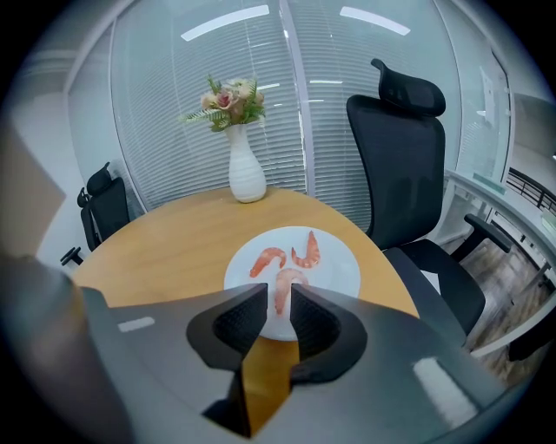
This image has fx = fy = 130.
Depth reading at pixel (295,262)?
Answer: Roughly 0.152 m.
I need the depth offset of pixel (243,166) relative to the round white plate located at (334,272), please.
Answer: Around 0.179 m deeper.
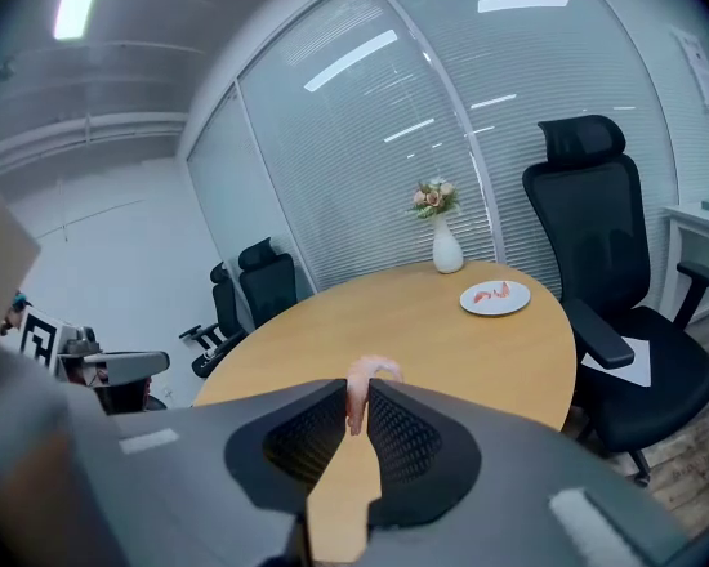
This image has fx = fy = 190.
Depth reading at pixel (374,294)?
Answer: Roughly 0.686 m.
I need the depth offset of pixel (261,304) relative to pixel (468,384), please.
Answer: Around 1.103 m deeper.
